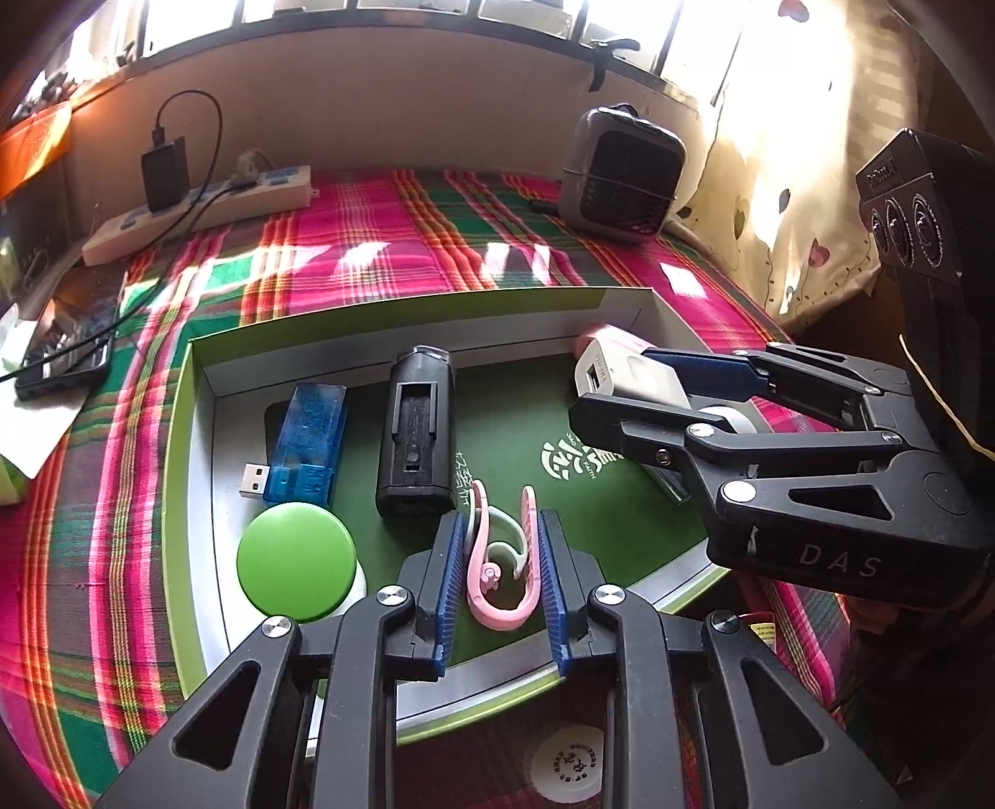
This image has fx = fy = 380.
**does moving the shallow green-lined box at pixel (199, 374) to the green round cap at pixel (295, 564) mean bringing it closer to the camera or farther from the camera?**
closer

**For a robot that picked up the shallow green-lined box at pixel (199, 374), which way would it carry it to reach the black holder at pixel (416, 430), left or right in the frame?**
right

**Horizontal centring check: should the green round cap at pixel (295, 564) move left or right, with the camera held still?**
right

